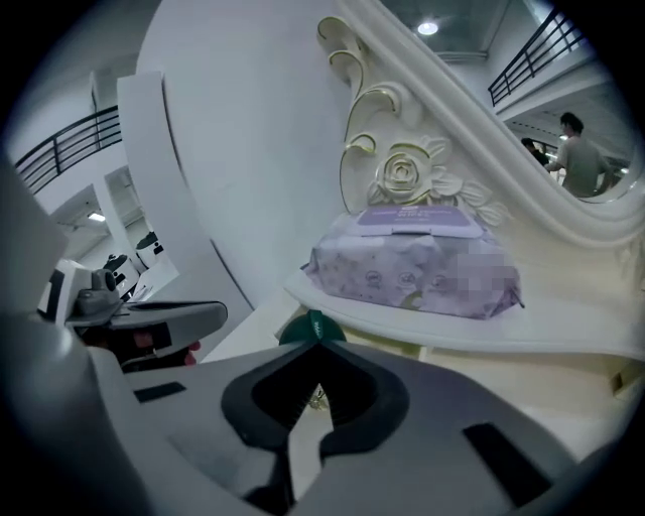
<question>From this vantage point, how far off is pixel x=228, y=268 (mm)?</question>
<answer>It's roughly 852 millimeters from the lens.</answer>
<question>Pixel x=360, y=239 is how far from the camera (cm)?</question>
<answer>Roughly 10.6 centimeters.</answer>
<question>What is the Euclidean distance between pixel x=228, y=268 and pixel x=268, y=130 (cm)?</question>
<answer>Looks like 83.2 centimeters.</answer>
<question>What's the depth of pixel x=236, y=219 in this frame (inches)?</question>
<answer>Roughly 18.7 inches from the viewpoint.</answer>
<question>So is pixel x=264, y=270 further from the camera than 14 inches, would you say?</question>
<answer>yes</answer>
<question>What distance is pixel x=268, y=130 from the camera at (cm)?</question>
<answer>23.3 centimeters.</answer>
